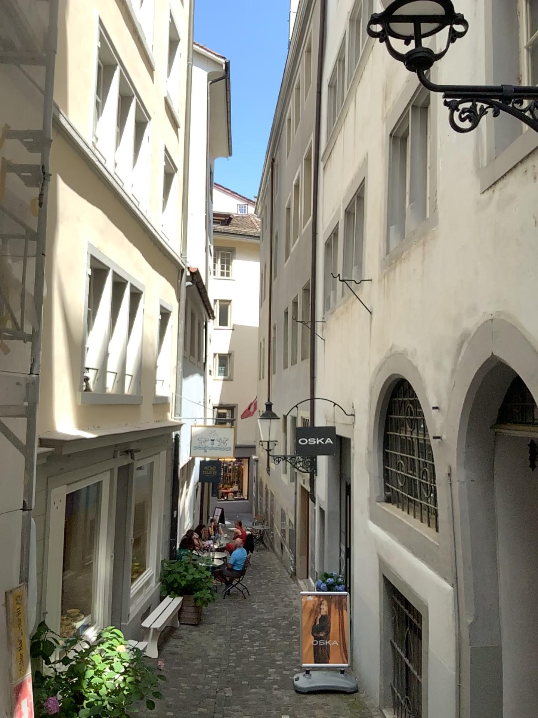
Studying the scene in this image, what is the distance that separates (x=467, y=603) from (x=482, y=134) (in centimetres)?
339

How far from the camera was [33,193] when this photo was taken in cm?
293

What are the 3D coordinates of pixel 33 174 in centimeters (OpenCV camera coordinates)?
(-115, -89, 291)

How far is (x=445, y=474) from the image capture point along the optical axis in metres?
4.70

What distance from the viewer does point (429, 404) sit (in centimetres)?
494

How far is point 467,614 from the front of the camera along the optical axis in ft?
14.8

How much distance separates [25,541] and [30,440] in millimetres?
531

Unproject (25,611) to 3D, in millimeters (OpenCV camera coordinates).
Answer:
(-1306, 1356, 3205)

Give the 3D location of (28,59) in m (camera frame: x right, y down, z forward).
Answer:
(-1.26, -1.54, 3.12)

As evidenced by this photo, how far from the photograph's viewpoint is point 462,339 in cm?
438

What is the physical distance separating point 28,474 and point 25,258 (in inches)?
44.9

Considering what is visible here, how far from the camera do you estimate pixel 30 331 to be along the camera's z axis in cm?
312

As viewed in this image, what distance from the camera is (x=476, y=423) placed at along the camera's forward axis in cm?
445

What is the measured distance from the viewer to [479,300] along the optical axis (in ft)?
13.5

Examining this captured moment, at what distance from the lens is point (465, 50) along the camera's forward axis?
4.51 m
